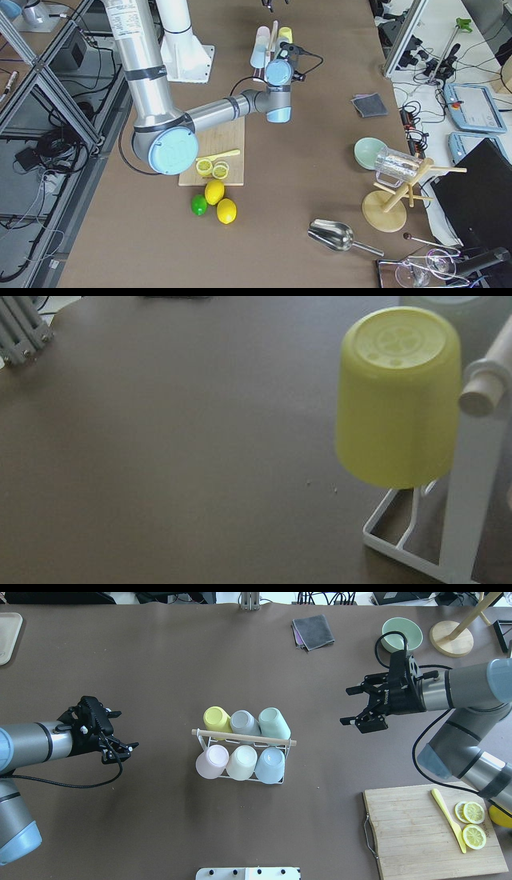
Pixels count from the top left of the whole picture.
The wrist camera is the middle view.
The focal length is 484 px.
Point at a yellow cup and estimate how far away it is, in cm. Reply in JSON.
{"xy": [397, 396], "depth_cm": 22.0}
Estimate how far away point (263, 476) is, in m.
0.412
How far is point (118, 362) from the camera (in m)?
0.566
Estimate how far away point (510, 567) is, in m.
0.318
